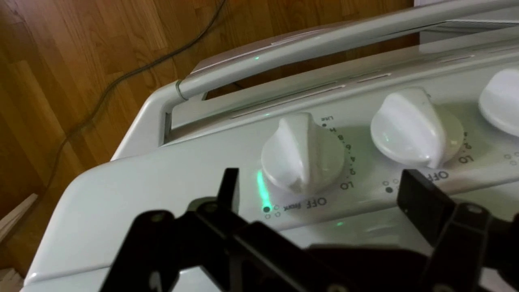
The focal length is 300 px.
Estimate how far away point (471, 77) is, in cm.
22.2
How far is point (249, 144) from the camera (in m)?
0.21
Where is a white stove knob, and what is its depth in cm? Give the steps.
Pixel: (417, 131)
Opposite edges: (382, 104), (448, 159)
Size in the image = √((448 - 382)² + (159 - 104)²) = 86 px
Actual size ≈ 4.9 cm
Depth = focal length · actual size / size in the image = 300 · 4.9 / 86 = 17.1 cm
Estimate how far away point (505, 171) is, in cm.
16.5
